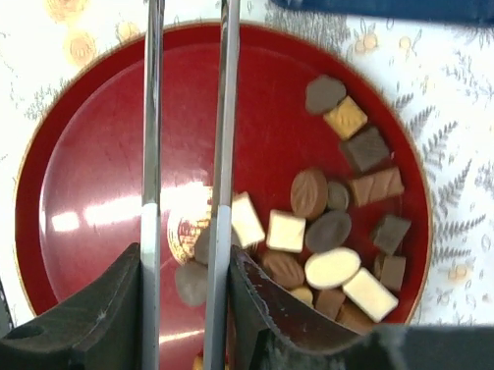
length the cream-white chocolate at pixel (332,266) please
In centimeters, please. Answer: 4.0
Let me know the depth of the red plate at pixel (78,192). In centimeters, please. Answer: 33.6
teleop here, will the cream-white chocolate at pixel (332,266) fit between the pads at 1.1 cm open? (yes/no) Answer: No
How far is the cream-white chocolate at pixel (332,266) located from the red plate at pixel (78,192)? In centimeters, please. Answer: 20.0
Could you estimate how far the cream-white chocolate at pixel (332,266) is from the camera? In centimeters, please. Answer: 30.4
